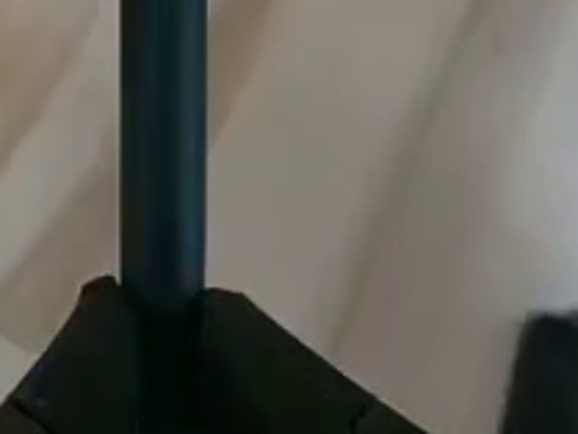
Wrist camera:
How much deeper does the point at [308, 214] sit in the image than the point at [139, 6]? 15.5 cm.
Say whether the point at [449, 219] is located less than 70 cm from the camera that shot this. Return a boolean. True
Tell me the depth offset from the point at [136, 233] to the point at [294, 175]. 15.6 cm.
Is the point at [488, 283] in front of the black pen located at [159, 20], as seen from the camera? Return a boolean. False
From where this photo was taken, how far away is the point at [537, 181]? 29.4 cm.
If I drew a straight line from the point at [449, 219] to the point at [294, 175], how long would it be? 5.0 cm.
